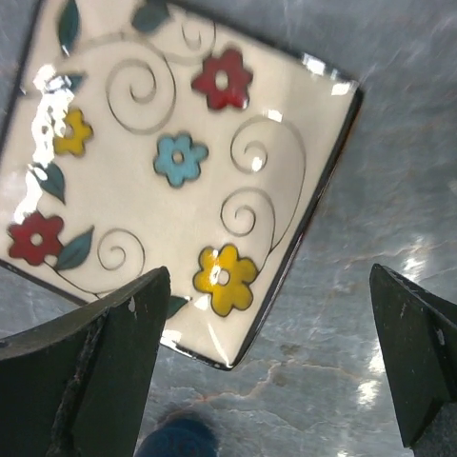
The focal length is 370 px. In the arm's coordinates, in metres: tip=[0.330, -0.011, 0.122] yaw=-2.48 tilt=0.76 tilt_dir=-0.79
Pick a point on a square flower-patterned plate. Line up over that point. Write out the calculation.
Square flower-patterned plate: at (169, 140)
Going straight down, the gripper lands at: (288, 240)
Error right in the image ≈ -0.078 m
Error up in the image ≈ 0.066 m
Image right, in the arm's axes = (cos(yaw), sin(yaw)) = (cos(-2.48), sin(-2.48)) = (-0.789, -0.614)
Image up, in the arm's axes = (-sin(yaw), cos(yaw)) = (0.614, -0.789)
Move = error right × image right + error up × image up = -0.078 × (-0.789, -0.614) + 0.066 × (0.614, -0.789) = (0.102, -0.004) m
New position = tip + move = (0.330, -0.011) + (0.102, -0.004) = (0.432, -0.015) m
Distance to move = √(0.102² + (-0.004)²) = 0.102 m
Lined up before the move (within 0.02 m)? 0.102 ≥ 0.02, so no
